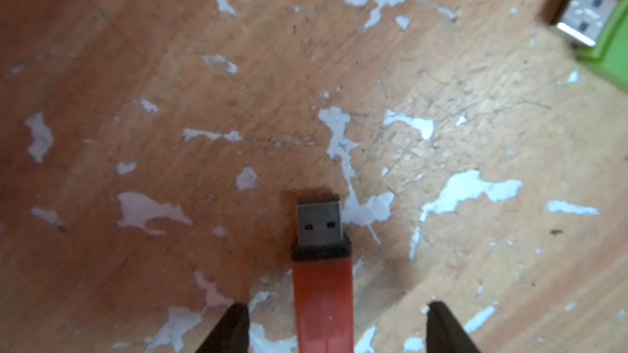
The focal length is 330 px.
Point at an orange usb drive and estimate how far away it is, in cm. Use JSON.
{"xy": [320, 247], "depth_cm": 9.2}
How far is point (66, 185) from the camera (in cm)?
8.1
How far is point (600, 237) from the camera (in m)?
0.109
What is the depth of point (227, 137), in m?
0.084
